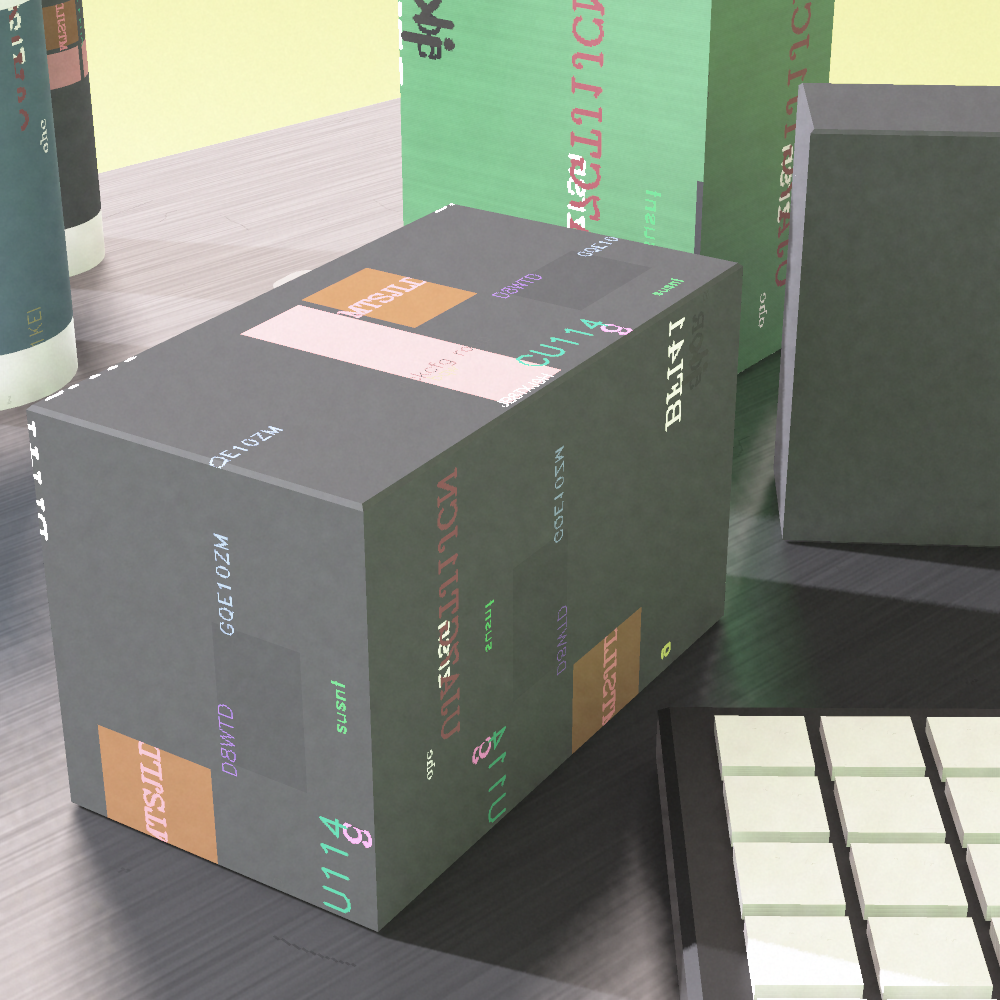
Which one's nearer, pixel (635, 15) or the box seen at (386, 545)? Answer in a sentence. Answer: Out of pixel (635, 15) and the box seen at (386, 545), closest to the camera is the box seen at (386, 545).
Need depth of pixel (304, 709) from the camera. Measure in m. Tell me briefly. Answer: The depth of pixel (304, 709) is 0.326 meters.
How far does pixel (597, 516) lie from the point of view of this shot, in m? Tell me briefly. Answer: Pixel (597, 516) has a depth from the camera of 0.369 meters.
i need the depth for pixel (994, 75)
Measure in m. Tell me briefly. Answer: In camera coordinates, pixel (994, 75) has a depth of 3.361 meters.
